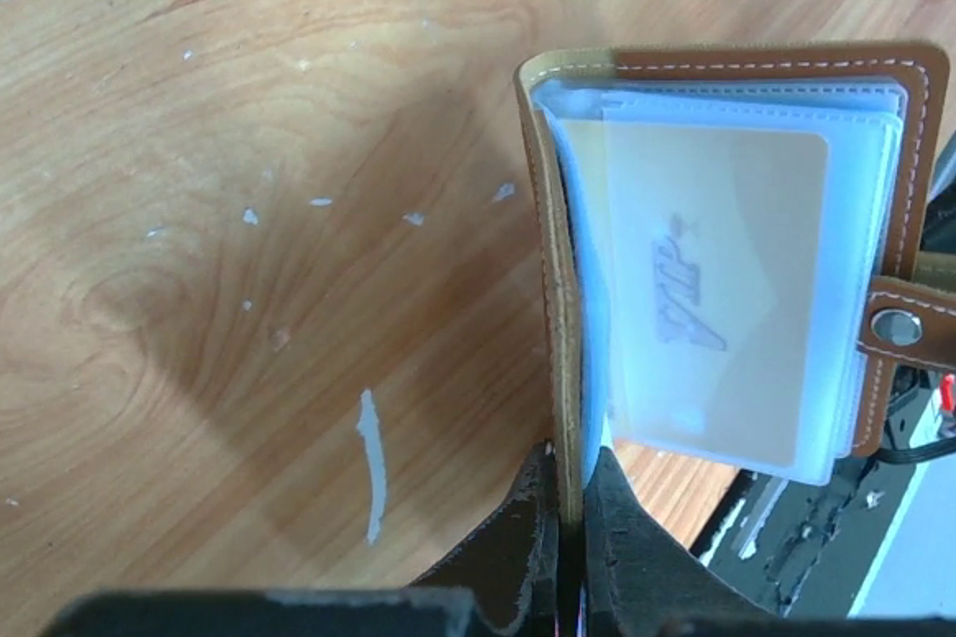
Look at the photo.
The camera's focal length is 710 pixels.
What's the approach-axis offset to the card holder seen at (917, 174) from the fingertips? Reply in plain English.
Around 2.6 cm forward.
How far is it from the fingertips to the pale gold card seen at (710, 306)? Reply in plain English.
4.3 cm from the fingertips.
Need the left-right offset of the card holder seen at (917, 174) wrt the fingertips. Reply in plain English.
Close to 6.0 cm right.
